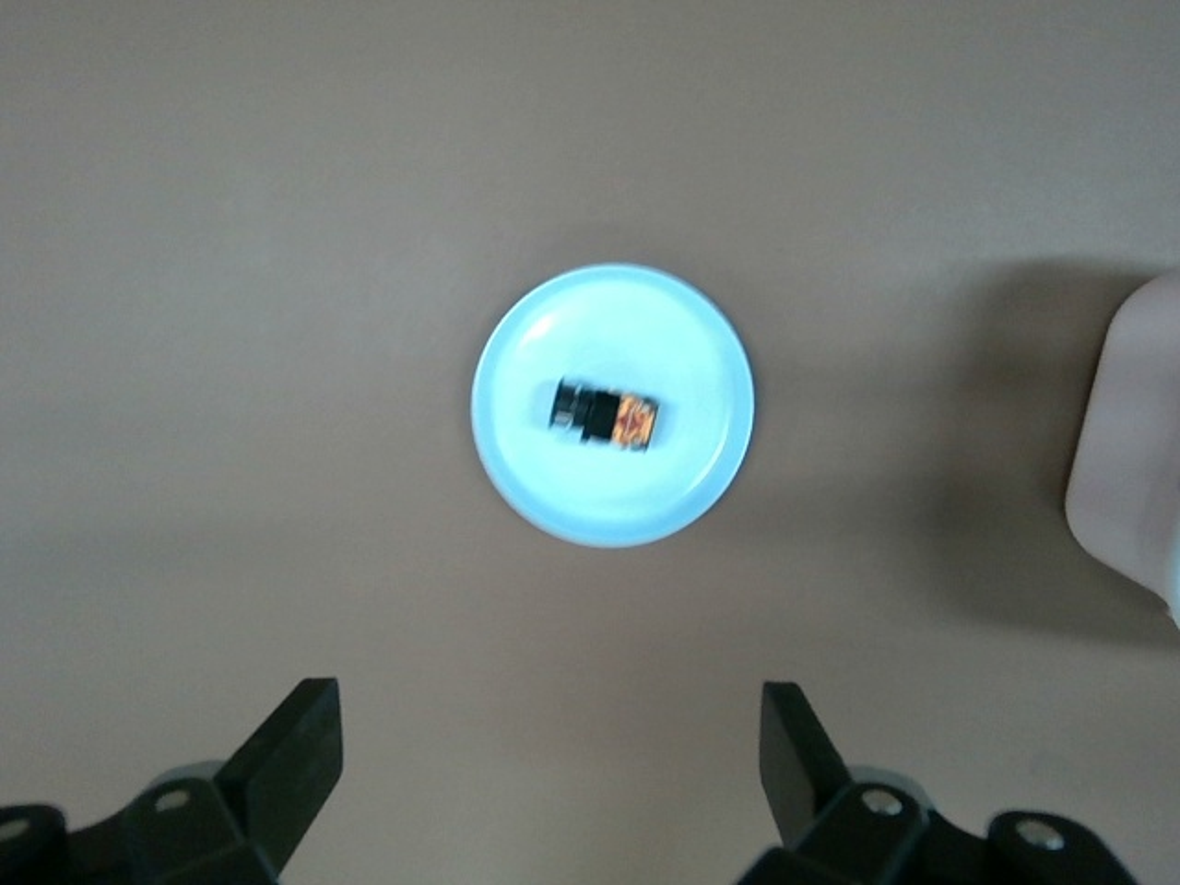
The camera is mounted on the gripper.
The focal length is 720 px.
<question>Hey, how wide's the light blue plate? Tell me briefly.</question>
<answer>Around 18.5 centimeters, I'd say.</answer>
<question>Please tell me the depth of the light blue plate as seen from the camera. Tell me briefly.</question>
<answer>Close to 47.1 centimeters.</answer>
